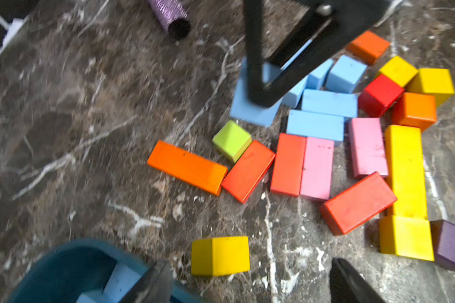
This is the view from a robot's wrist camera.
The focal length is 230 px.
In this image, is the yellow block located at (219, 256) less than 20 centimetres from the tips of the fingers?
yes
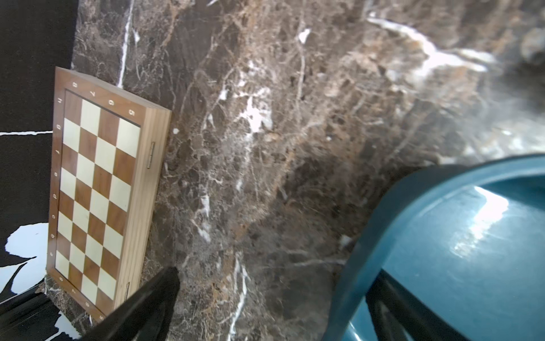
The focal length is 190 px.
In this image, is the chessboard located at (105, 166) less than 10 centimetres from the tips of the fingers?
no
